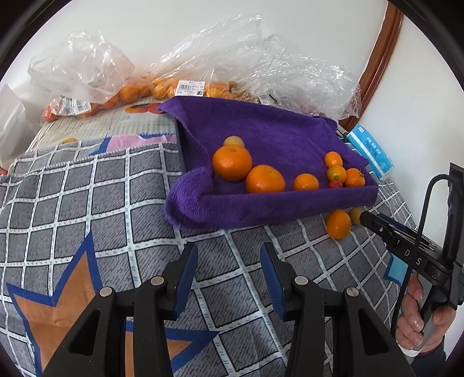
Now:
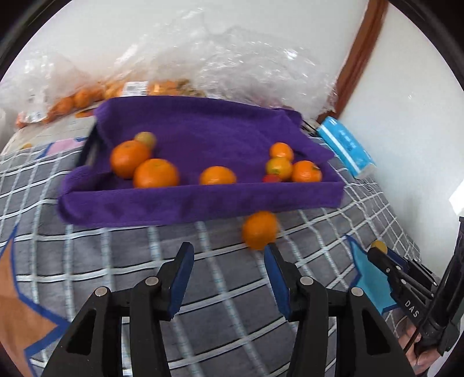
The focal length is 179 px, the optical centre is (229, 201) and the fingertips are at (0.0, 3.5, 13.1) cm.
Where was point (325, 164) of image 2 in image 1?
[363, 170]
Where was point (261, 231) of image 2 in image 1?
[341, 225]
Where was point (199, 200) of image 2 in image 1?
[305, 203]
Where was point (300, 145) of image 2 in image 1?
[342, 152]
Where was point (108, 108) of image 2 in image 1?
[181, 107]
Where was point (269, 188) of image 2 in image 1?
[342, 192]
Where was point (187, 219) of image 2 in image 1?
[292, 218]
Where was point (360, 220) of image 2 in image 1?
[388, 216]
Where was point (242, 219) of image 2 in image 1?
[322, 215]
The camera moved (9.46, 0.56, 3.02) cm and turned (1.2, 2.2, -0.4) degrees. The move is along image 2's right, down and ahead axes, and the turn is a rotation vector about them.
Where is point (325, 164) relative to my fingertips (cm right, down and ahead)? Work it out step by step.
Same point in image 1: (363, 170)
Lens distortion: too large to triangulate
Depth ≈ 24.7 cm
Right of the camera ≈ 15.0 cm
Down from the camera ≈ -5.8 cm
Offset = (right, down, depth) - fingertips = (15.0, -5.8, 24.7) - (0.0, 3.5, 13.1) = (15.0, -9.3, 11.6) cm
Is that point where the fingertips would close? no
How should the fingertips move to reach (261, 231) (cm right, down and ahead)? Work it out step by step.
Same point in image 1: (341, 225)
Lens distortion: too large to triangulate
Depth ≈ 14.5 cm
Right of the camera = (x - centre x) × depth / focal length = (261 - 229) × 14.5 / 179 = 2.6 cm
Down from the camera = (y - centre y) × depth / focal length = (231 - 201) × 14.5 / 179 = 2.4 cm
Offset = (right, down, depth) - fingertips = (2.6, 2.4, 14.5) - (0.0, 3.5, 13.1) = (2.6, -1.1, 1.4) cm
Is that point where the fingertips would close? no
